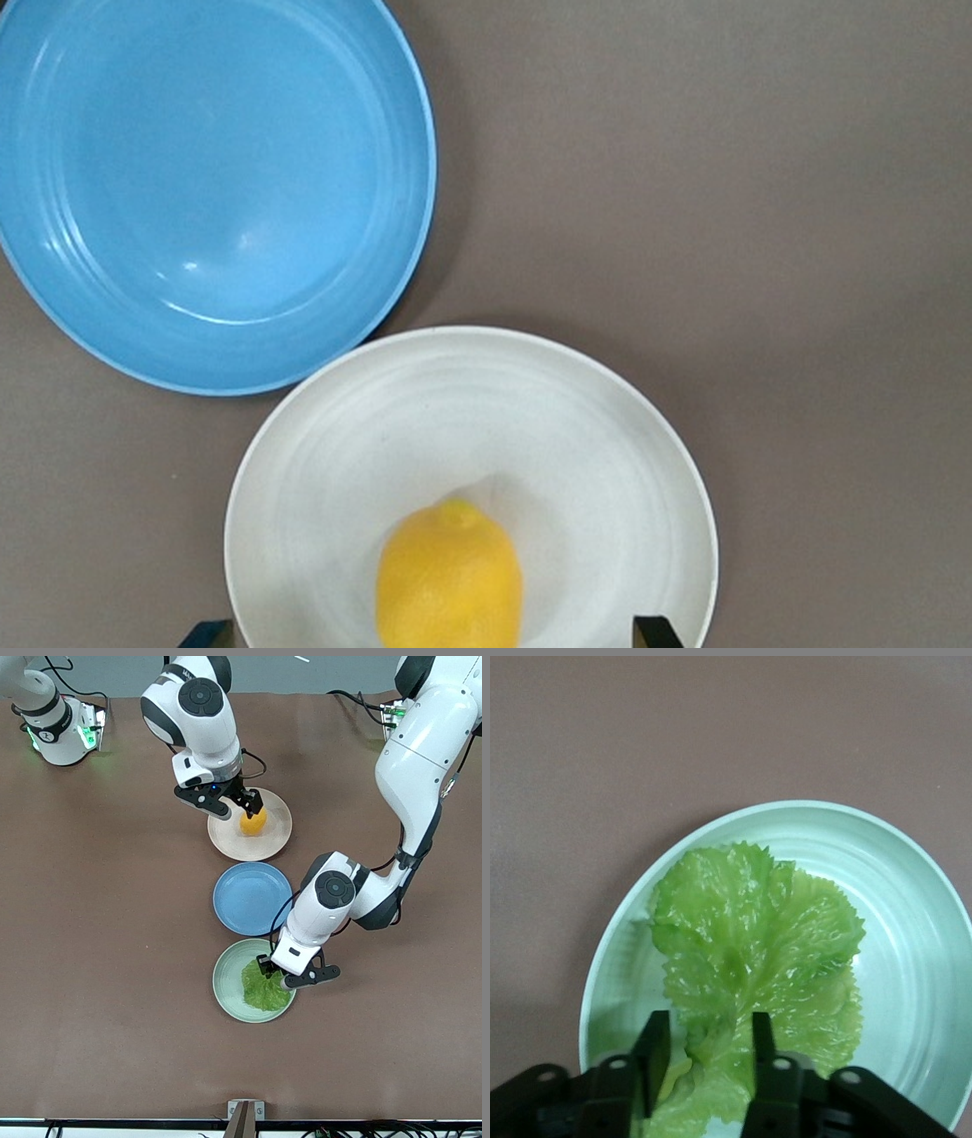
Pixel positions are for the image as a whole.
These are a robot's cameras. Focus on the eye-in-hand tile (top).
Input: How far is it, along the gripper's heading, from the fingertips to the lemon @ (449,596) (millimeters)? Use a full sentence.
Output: Looking down the gripper's axis, the fingertips are behind the lemon @ (449,596) by 96 mm.
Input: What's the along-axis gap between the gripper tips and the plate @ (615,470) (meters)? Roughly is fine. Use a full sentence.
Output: The approach depth from the fingertips to the plate @ (615,470) is about 0.14 m.
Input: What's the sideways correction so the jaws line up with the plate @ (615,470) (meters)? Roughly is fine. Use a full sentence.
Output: Compared with the fingertips, the plate @ (615,470) sits off to the side by 0.07 m right.
